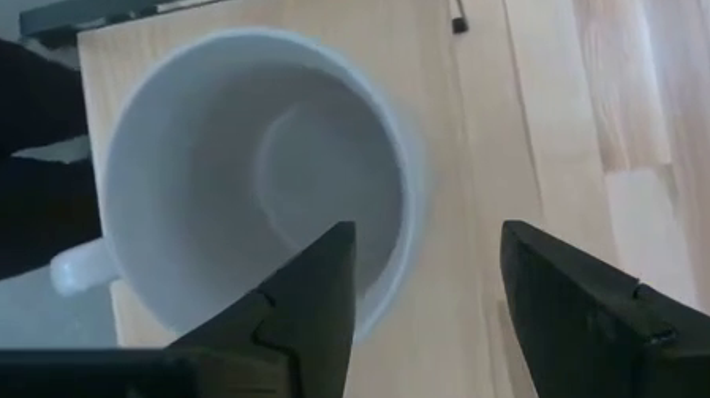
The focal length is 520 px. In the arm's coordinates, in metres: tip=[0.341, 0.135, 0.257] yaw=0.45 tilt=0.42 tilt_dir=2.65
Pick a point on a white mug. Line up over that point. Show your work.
White mug: at (263, 150)
Going straight down, the gripper lands at: (472, 187)
Offset right in the picture ≈ -0.092 m
Offset up in the picture ≈ 0.014 m
Picture right, in the arm's axes = (cos(yaw), sin(yaw)) = (cos(0.45), sin(0.45)) = (0.900, 0.435)
Picture up, in the arm's axes = (-sin(yaw), cos(yaw)) = (-0.435, 0.900)
Move = offset right * picture right + offset up * picture up = -0.092 * (0.900, 0.435) + 0.014 * (-0.435, 0.900) = (-0.089, -0.027) m
New position = tip + move = (0.341, 0.135) + (-0.089, -0.027) = (0.252, 0.108) m
Distance to move = sqrt((-0.089)^2 + (-0.027)^2) = 0.093 m
Lined up to begin with (within 0.02 m)? 0.093 >= 0.02, so no
